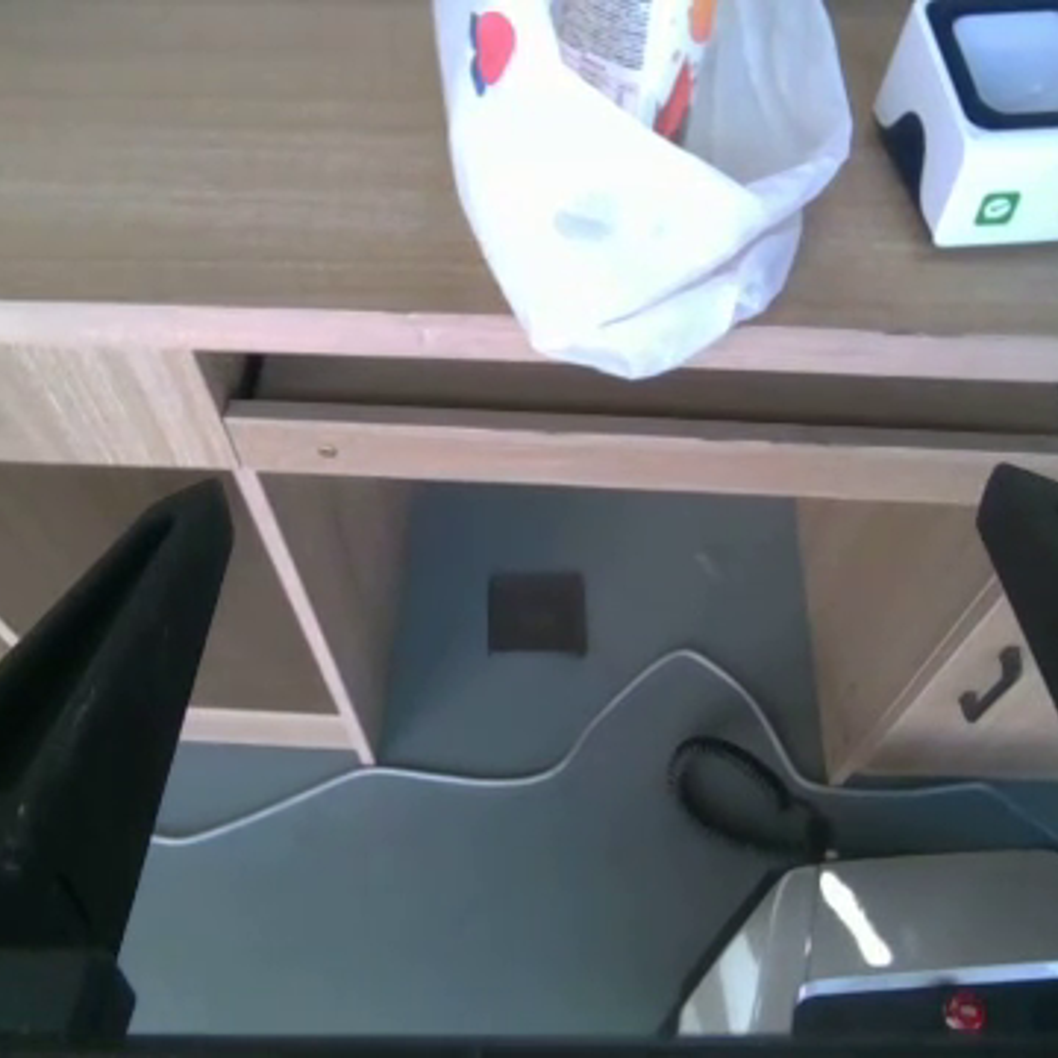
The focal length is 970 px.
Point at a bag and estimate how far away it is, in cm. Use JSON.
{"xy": [639, 230], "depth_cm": 35.4}
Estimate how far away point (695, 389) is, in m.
0.53
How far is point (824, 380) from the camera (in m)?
0.52
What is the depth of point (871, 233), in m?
0.45
